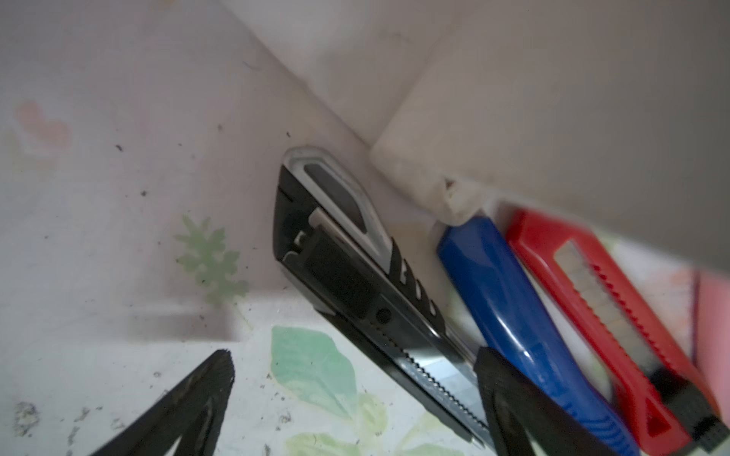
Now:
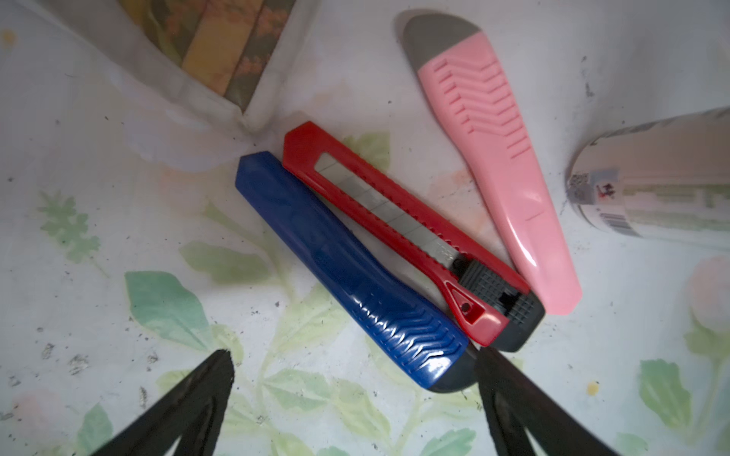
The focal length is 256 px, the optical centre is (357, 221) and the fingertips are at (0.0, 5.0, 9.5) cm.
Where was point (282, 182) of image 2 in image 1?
[499, 258]
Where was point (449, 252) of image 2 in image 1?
[656, 364]
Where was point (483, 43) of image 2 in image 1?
out of view
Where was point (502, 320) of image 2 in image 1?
[686, 440]
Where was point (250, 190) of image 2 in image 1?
[457, 260]
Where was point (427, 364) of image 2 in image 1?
out of view
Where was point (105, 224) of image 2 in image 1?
[260, 268]
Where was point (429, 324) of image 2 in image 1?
[610, 429]
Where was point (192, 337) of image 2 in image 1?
[335, 403]
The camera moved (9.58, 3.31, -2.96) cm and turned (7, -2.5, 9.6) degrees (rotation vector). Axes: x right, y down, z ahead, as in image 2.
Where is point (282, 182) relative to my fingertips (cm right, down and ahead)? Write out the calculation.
Match in image 1: (499, 258)
Lens distortion: small
Without the rotation = (499, 258) rotated by (-7, 2.5, -9.6) degrees = (524, 265)
Shift in x = 524 − 282 = 242 px
Pixels from centre = 524 − 357 = 167 px
Depth = (focal length × move right − pixels from centre × move ahead) ÷ shift = (256 × 9.58 − 167 × (-2.96)) ÷ 242 = (2452.48 − (-494.32)) ÷ 242 = 2946.8 ÷ 242 = 12.2 cm
Right of the camera ≈ -3.5 cm
Down from the camera ≈ -1.7 cm
Offset = (right, down, depth) − fingertips = (-3.5, -1.7, 12.2) − (0.0, 5.0, 9.5) = (-3.5, -6.7, 2.7) cm
Would closing now pinch that exact spot? no
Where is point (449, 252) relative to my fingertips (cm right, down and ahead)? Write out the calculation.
Match in image 1: (656, 364)
Lens distortion: small
Without the rotation = (656, 364) rotated by (-7, 2.5, -9.6) degrees = (733, 356)
Shift in x = 733 − 449 = 284 px
Pixels from centre = 733 − 357 = 376 px
Depth = (focal length × move right − pixels from centre × move ahead) ÷ shift = (256 × 9.58 − 376 × (-2.96)) ÷ 284 = (2452.48 − (-1112.96)) ÷ 284 = 3565.44 ÷ 284 = 12.6 cm
Right of the camera = (x − centre x) × depth ÷ focal length = (449 − 357) × 12.6 ÷ 256 = 4.5 cm
Down from the camera = (y − centre y) × depth ÷ focal length = (252 − 221) × 12.6 ÷ 256 = 1.5 cm
Offset = (right, down, depth) − fingertips = (4.5, 1.5, 12.6) − (0.0, 5.0, 9.5) = (4.5, -3.5, 3.1) cm
Would closing now pinch that exact spot? no
